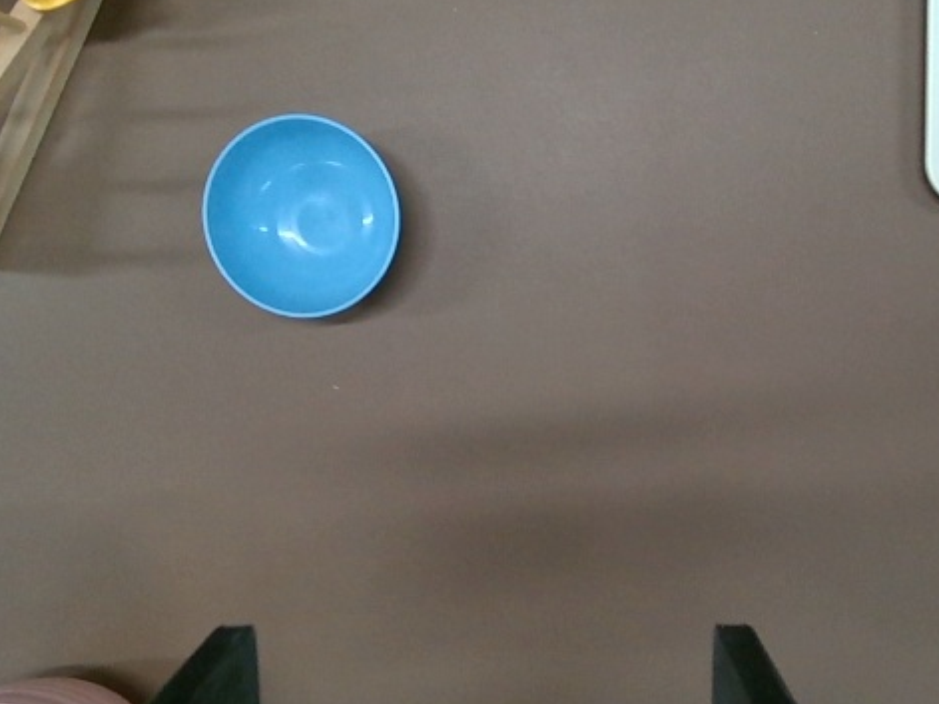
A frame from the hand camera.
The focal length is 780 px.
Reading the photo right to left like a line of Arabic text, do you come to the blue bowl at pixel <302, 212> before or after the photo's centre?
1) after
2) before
1

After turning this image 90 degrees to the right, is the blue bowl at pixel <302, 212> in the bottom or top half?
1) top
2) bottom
1

